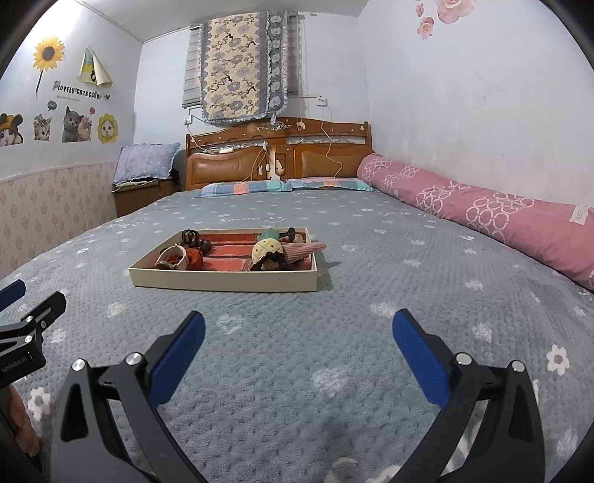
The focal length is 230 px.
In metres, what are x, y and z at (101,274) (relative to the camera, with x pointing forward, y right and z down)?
(0.359, -0.428, 0.067)

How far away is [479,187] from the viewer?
718mm

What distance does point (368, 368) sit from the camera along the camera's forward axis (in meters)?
0.186

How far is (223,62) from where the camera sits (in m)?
1.624

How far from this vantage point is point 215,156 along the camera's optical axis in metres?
1.907

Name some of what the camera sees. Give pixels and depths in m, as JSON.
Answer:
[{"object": "long pink bolster", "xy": [482, 215], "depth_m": 0.553}, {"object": "shallow cream tray", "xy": [222, 284], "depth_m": 0.330}]

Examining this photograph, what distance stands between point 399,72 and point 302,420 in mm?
1962

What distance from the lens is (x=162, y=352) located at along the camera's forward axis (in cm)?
7.0

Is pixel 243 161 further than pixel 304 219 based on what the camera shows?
Yes

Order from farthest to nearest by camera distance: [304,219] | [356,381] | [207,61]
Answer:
[207,61], [304,219], [356,381]

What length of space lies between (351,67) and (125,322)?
2.578 m

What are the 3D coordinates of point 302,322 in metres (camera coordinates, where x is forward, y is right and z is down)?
(0.269, 0.005, 0.096)

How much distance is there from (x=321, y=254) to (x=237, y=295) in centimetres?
20.9

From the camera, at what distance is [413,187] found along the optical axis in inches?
41.38

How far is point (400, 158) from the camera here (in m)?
1.511

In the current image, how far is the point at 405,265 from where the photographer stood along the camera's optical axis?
0.400m

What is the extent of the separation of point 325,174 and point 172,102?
1.788 meters

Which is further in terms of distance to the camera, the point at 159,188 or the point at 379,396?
the point at 159,188
